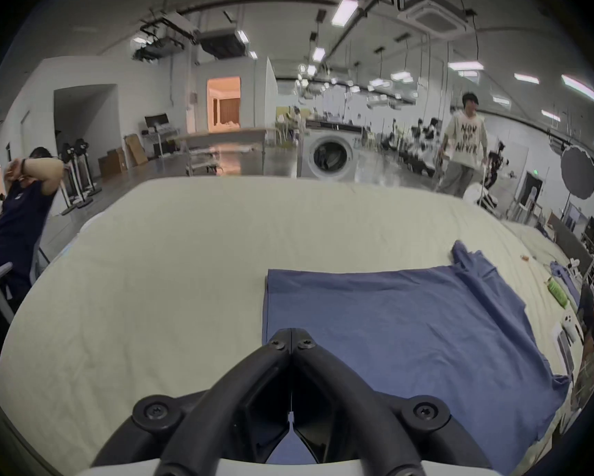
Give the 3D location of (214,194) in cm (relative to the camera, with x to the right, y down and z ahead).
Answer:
(-28.3, -15.0, 62.6)

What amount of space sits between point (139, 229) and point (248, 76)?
6902 millimetres

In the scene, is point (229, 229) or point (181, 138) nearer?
point (229, 229)

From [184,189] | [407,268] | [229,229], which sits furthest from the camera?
[184,189]

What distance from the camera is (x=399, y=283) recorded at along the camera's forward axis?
1.096ft

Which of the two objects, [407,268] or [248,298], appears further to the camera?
[407,268]

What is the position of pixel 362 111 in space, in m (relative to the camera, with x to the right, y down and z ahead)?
(2.672, -5.103, 6.571)

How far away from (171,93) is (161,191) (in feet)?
21.13

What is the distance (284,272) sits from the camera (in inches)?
13.22

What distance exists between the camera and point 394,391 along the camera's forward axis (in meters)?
0.18

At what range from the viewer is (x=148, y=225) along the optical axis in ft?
1.45

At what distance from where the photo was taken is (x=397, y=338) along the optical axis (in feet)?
0.80

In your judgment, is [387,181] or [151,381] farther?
[387,181]

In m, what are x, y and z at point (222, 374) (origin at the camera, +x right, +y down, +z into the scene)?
(-0.090, 0.166, 0.189)

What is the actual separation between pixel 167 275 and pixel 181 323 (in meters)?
0.12

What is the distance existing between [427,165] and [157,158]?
719.5 cm

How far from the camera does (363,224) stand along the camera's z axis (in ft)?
1.72

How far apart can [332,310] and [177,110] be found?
6.95 m

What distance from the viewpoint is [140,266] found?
315mm

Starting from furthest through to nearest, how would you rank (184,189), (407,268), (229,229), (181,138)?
(181,138) → (184,189) → (229,229) → (407,268)

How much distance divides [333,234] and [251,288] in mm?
247

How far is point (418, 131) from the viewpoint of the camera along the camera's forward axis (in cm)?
455.8

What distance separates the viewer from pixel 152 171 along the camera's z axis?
3.21 metres
